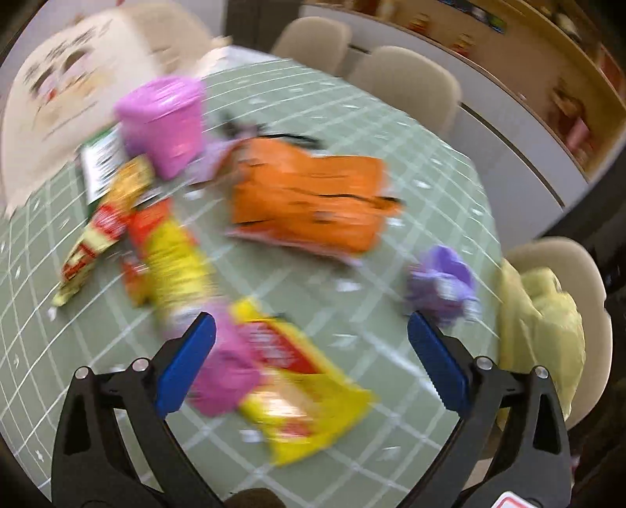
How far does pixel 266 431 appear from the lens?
12.1 cm

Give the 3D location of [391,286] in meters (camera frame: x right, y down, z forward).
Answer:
(0.073, 0.034, 0.209)

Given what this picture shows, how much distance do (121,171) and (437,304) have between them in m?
0.297

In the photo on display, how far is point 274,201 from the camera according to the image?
16.6 centimetres

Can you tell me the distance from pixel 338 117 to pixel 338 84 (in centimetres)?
17.6

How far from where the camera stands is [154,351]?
13.9cm

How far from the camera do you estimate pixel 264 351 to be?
0.143m

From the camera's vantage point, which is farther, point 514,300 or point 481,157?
point 481,157

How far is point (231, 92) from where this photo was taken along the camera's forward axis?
0.342 metres

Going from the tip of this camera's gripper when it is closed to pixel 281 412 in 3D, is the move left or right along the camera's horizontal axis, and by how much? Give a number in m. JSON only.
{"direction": "left", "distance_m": 0.019}

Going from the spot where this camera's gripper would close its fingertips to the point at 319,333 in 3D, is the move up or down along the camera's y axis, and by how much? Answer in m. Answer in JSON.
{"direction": "down", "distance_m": 0.029}

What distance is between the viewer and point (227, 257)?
19.1 cm

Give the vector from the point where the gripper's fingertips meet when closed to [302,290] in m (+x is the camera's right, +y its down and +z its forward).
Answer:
(-0.007, -0.002, 0.060)

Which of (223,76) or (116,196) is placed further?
(223,76)

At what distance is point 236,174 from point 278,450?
205 millimetres

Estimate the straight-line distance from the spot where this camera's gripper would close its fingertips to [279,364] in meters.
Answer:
0.047

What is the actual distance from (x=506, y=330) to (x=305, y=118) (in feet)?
1.290

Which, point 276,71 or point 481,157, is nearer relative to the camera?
point 276,71

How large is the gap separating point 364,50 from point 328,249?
1.198m

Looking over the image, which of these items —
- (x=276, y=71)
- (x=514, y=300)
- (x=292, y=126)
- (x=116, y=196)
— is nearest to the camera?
(x=116, y=196)

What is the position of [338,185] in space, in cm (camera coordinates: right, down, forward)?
(2.5, -5.9, 21.6)

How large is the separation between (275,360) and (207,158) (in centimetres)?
22.5

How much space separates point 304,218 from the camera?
0.165 meters

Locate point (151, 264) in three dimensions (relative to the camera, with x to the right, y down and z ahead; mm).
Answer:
(-105, 10, 133)

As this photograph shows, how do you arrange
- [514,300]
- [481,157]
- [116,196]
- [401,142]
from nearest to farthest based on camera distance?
[116,196], [514,300], [401,142], [481,157]

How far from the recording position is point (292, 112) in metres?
0.329

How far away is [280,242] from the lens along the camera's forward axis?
191 mm
